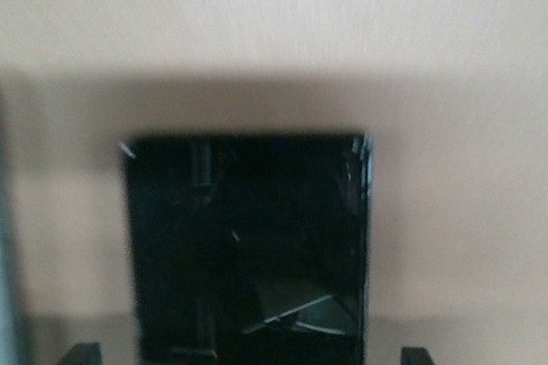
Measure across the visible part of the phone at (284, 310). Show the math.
Real span ≈ 7.1 cm
Opposite edges: (136, 312), (365, 310)
Span in the image = √((365 - 136)² + (312 - 310)²) = 229 px
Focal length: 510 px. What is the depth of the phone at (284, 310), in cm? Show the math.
Depth = focal length · real span / span in the image = 510 · 7.1 / 229 = 15.8 cm
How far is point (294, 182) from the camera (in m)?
0.15
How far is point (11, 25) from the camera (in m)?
0.15
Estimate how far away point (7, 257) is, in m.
0.16
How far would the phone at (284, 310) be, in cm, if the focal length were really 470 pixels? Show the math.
Depth = focal length · real span / span in the image = 470 · 7.1 / 229 = 14.6 cm
